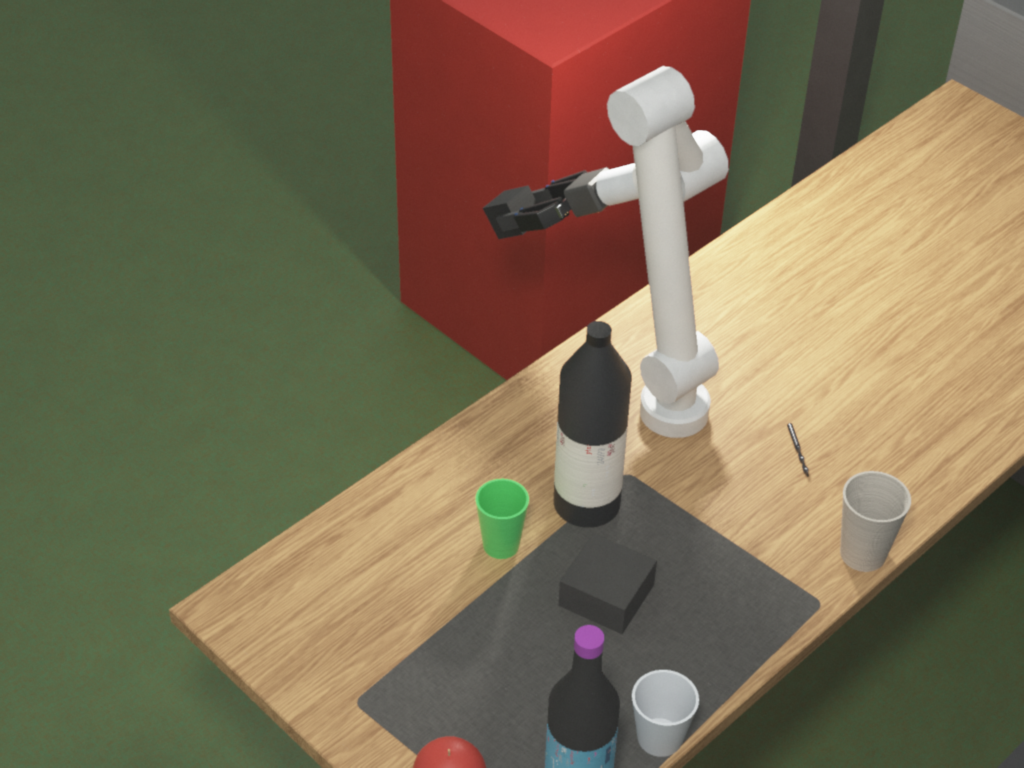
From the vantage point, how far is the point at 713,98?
3.395 m

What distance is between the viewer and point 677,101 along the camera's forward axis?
2180 millimetres

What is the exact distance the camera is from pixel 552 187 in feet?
8.322

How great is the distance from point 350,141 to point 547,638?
2.129 metres

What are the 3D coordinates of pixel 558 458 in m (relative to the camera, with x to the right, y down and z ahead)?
(0.059, 0.094, 2.287)

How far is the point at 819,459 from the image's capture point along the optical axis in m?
2.431

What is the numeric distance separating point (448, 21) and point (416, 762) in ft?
4.990

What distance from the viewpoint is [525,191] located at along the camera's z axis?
2546 millimetres

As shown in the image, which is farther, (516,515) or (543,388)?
(543,388)

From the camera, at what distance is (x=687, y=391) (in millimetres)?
2400

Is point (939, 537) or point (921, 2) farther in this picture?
point (921, 2)

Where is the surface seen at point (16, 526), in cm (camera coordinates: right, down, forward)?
(-90.2, 26.0, 330.3)

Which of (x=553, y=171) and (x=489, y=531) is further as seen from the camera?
(x=553, y=171)

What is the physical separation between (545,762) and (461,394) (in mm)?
1613

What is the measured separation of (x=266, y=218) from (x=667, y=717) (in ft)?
6.801

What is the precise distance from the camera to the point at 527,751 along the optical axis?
6.888ft

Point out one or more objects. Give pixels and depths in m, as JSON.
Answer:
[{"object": "cup", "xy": [501, 516], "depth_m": 2.312}]

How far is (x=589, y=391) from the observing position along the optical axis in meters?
2.171
